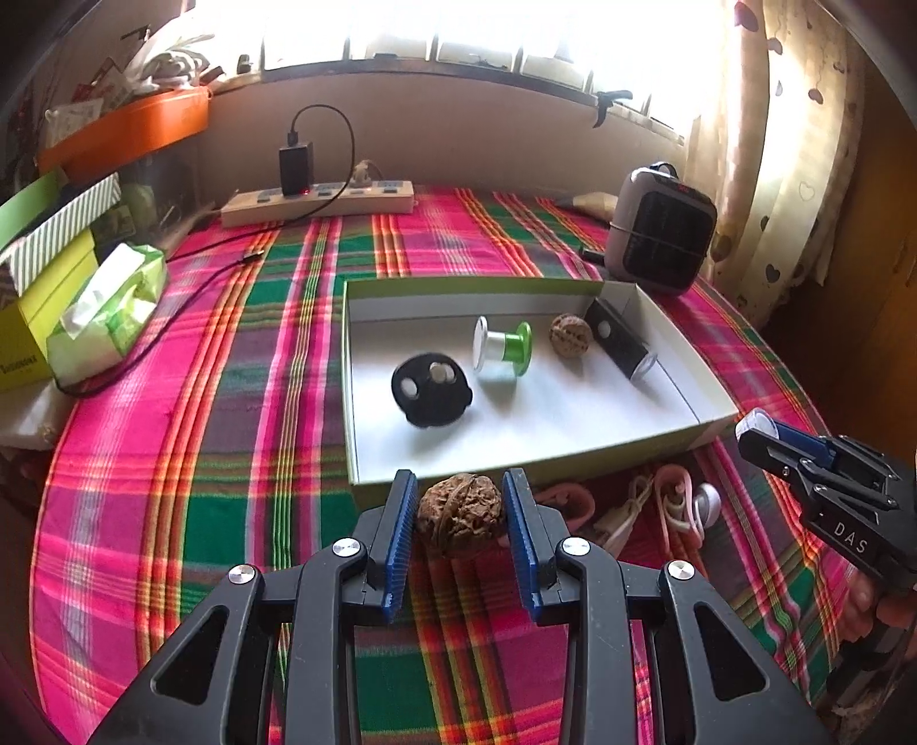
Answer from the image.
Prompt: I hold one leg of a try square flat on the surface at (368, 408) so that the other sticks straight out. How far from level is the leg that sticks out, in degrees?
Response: 87 degrees

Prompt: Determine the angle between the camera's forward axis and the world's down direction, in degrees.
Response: 45 degrees

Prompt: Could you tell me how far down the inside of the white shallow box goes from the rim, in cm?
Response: 3 centimetres

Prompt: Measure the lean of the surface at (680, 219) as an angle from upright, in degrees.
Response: 7 degrees

